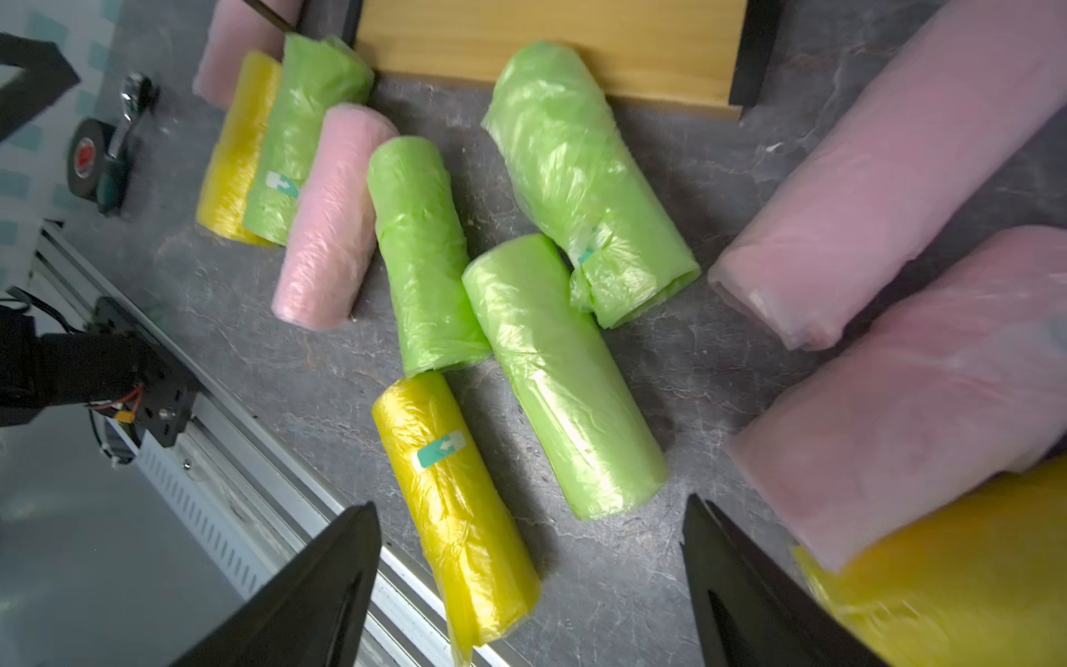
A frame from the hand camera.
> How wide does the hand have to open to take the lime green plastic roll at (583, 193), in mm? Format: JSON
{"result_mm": 60}
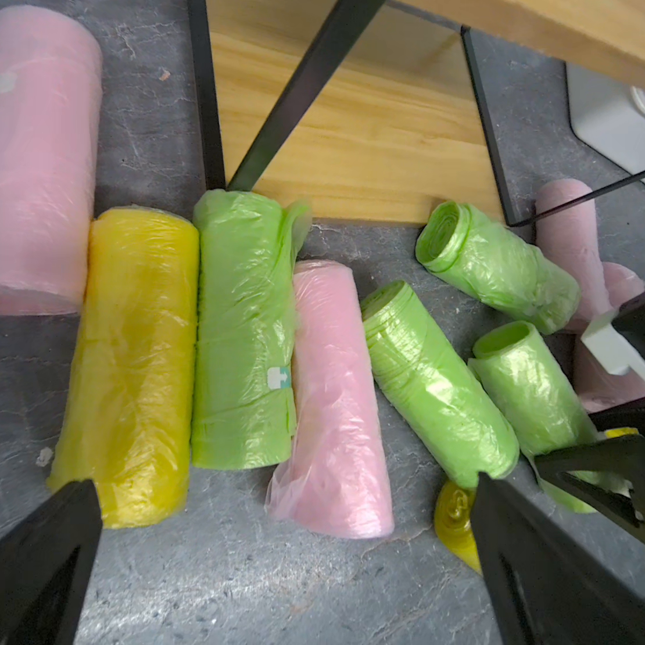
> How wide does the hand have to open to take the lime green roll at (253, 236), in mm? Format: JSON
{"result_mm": 50}
